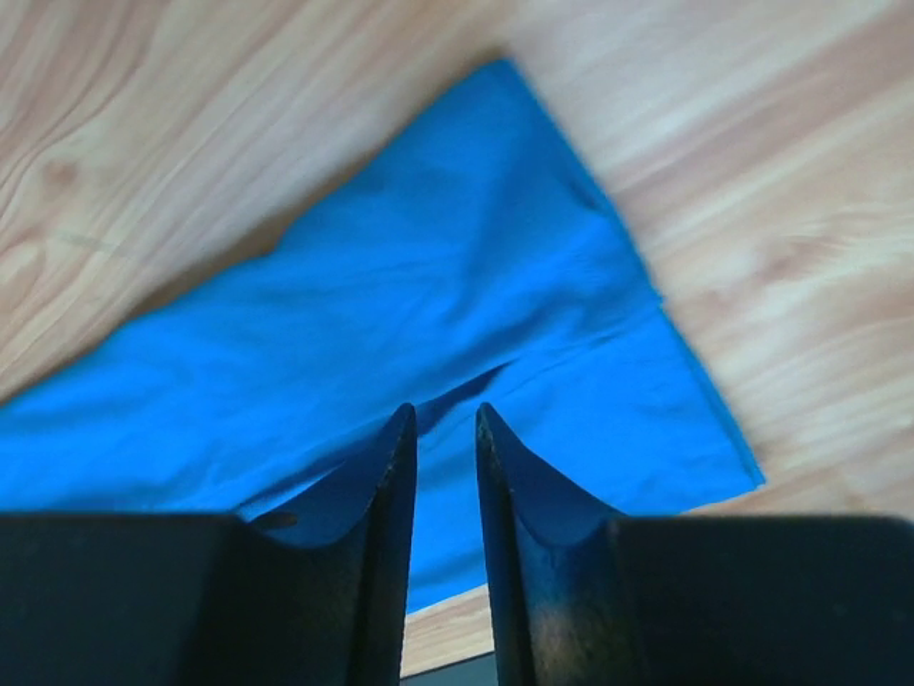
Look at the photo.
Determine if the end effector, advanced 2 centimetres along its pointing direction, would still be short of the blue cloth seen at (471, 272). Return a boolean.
true
